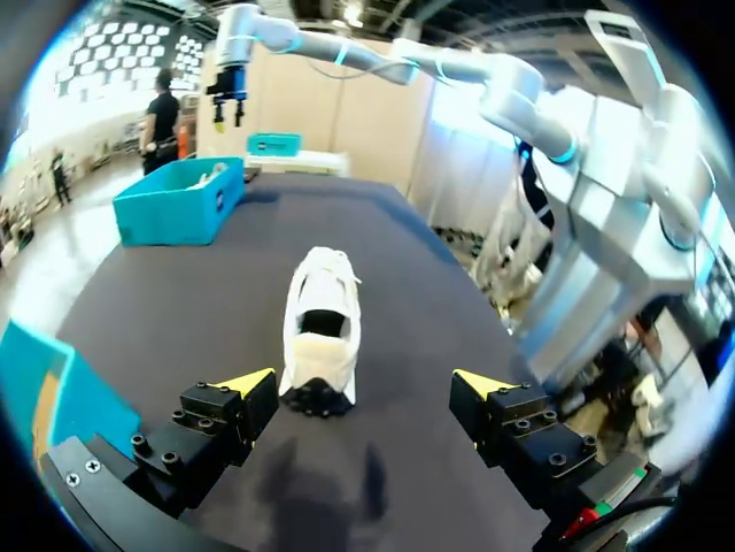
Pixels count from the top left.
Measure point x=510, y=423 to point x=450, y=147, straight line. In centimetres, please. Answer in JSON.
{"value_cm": 247.3}
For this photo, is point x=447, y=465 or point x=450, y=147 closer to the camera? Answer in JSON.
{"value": "point x=447, y=465"}
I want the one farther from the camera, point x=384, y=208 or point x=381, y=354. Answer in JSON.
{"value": "point x=384, y=208"}
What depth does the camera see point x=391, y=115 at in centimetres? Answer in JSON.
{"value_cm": 182.4}
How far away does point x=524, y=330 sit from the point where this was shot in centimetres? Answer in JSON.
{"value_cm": 71.1}
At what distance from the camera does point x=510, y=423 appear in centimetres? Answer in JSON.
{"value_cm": 5.9}
